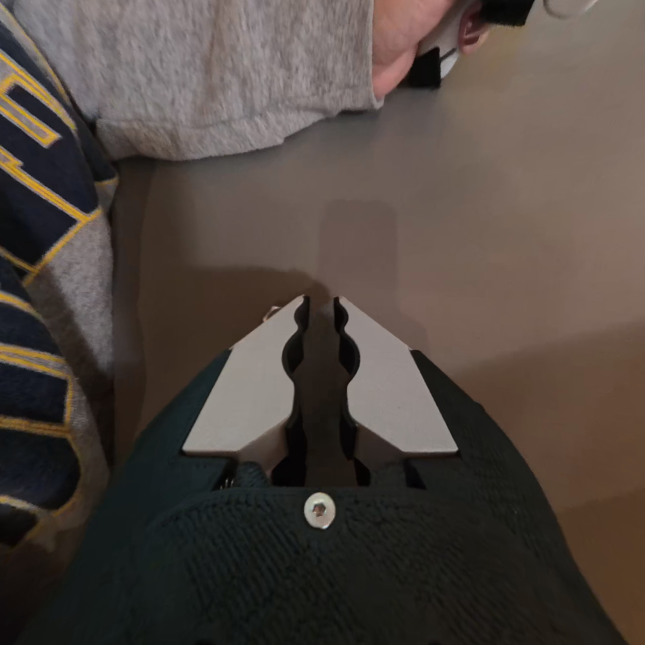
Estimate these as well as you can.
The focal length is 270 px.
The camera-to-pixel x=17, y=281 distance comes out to 12.4 cm.
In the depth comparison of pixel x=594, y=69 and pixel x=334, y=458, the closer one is pixel x=334, y=458.
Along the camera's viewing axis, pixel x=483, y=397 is 13.9 cm out.
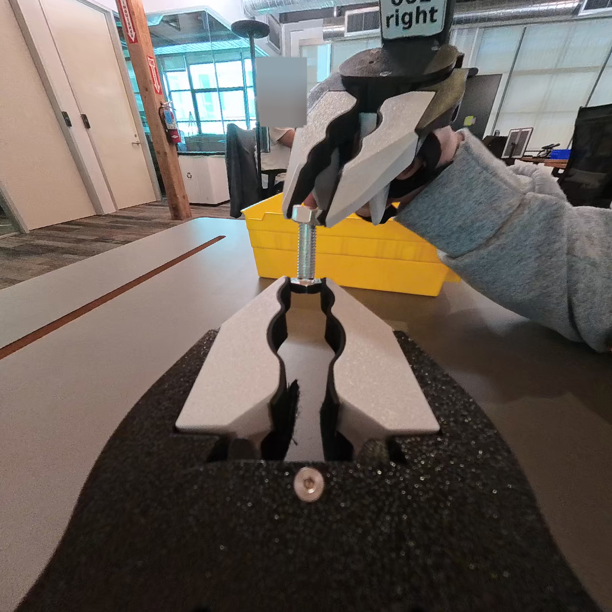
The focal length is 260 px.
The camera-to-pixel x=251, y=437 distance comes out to 6.8 cm.
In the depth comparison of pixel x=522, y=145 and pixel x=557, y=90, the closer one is pixel x=522, y=145.
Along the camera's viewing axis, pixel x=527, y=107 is 485.5 cm out.
